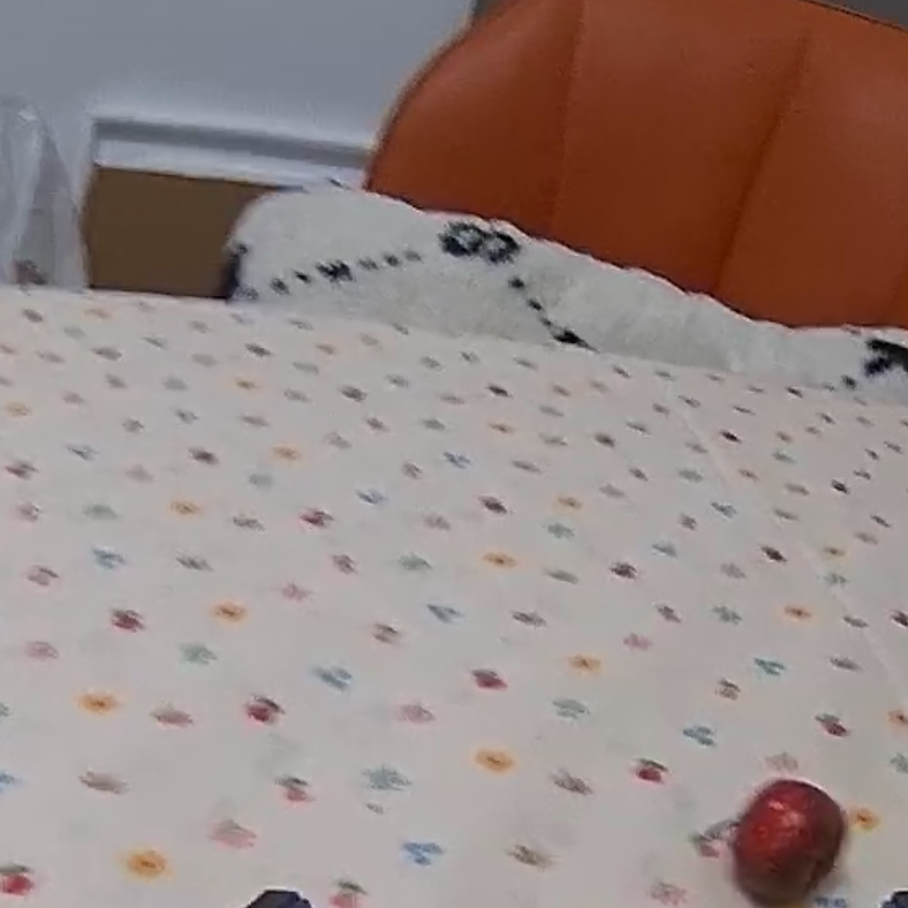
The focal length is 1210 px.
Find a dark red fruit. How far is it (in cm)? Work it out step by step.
Position in the image: (787, 835)
Edge pixels: (744, 894), (826, 791)
Size in the image = √((826 - 744)² + (894 - 791)²) = 132 px
Real size ≈ 2.8 cm
Depth = focal length · real size / size in the image = 1210 · 2.8 / 132 = 25.7 cm
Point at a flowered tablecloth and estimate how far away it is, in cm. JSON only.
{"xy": [324, 612], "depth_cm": 30.1}
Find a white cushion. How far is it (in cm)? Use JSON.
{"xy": [598, 298], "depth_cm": 74.0}
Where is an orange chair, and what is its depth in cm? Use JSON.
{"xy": [743, 175], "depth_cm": 81.5}
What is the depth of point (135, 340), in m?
0.408
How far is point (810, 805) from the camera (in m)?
0.248
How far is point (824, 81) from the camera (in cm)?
78.8
